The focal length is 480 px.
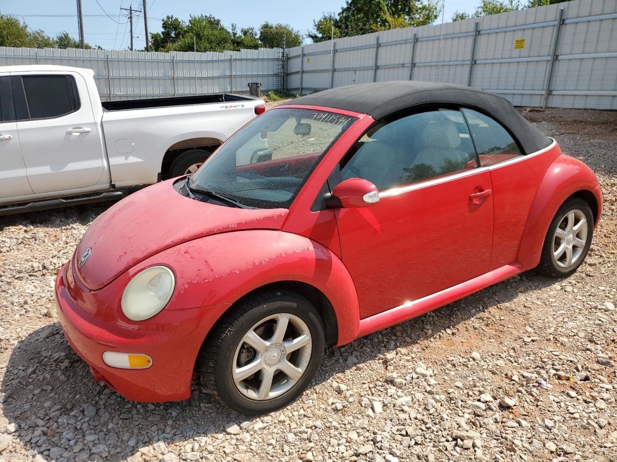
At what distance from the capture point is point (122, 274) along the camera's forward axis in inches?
98.0

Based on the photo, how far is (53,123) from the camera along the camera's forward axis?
5699 millimetres

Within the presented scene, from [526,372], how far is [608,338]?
2.64ft

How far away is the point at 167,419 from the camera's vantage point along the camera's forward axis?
2.73 m

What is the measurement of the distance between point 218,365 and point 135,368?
401 millimetres

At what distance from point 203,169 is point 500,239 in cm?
218

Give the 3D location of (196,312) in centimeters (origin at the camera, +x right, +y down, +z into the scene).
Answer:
(-54, 39, 233)

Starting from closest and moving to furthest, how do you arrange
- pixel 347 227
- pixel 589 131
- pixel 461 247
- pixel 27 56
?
pixel 347 227 < pixel 461 247 < pixel 589 131 < pixel 27 56

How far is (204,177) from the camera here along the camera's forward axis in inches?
131

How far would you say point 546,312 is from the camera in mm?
3709

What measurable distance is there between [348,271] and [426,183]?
0.78 metres

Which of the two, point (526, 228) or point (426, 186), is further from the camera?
point (526, 228)

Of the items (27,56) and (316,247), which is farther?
(27,56)

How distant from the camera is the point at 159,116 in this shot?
6211 millimetres

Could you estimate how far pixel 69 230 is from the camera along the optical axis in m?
5.84

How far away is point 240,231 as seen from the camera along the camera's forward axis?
2605 millimetres

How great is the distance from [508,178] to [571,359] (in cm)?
127

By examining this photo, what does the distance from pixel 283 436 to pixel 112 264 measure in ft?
4.25

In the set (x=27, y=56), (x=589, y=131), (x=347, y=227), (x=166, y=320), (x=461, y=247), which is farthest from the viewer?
(x=27, y=56)

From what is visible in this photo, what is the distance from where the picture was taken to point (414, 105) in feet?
10.2

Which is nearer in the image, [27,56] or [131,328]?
[131,328]

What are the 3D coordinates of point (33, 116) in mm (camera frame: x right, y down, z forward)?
(-3231, -1343, 5668)

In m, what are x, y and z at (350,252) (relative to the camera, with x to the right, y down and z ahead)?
(0.24, 0.12, 2.79)
